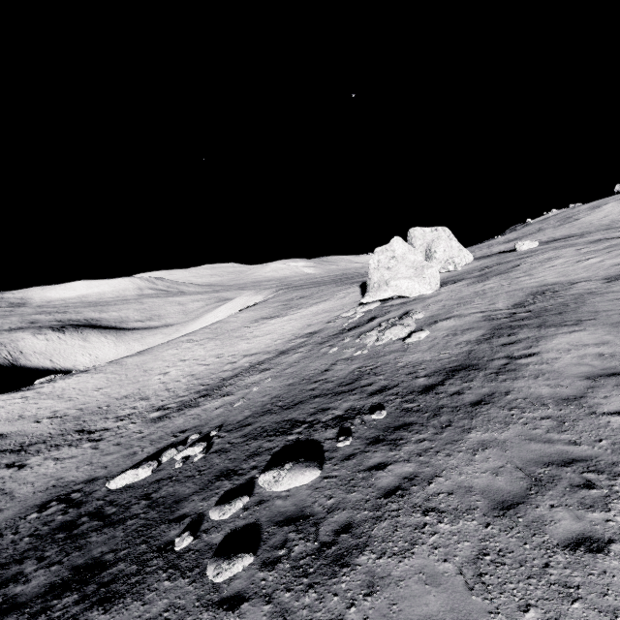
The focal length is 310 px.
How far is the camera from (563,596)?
412cm

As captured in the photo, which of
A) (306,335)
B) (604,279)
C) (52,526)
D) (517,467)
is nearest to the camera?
(517,467)

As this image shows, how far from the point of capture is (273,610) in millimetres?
5199

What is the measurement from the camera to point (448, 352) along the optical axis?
13961 mm

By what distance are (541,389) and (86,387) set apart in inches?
1686

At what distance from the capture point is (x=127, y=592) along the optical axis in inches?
271

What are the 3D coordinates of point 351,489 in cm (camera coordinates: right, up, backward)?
(100, -437, -754)

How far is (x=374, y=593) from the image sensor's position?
4.86 m

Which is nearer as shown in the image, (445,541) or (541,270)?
(445,541)

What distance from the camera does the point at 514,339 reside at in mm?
12797

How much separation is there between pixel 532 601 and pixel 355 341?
17.4 metres

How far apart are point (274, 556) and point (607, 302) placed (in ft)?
54.8

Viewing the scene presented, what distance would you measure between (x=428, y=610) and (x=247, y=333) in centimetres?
3759

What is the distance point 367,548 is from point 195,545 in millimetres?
4509

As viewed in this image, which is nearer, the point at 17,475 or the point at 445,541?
the point at 445,541

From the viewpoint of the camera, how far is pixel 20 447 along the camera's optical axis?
966 inches

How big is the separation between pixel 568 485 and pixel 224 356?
32.3 metres

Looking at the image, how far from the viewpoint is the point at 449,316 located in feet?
61.8

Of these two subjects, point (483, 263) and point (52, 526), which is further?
point (483, 263)

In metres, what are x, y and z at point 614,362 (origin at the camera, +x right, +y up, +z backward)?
(8.91, -1.54, -9.07)

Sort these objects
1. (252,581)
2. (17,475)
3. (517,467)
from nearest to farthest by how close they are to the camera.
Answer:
(252,581) → (517,467) → (17,475)

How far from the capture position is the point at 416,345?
16.0m

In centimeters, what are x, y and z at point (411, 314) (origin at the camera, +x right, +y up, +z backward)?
(682, -29, -2089)
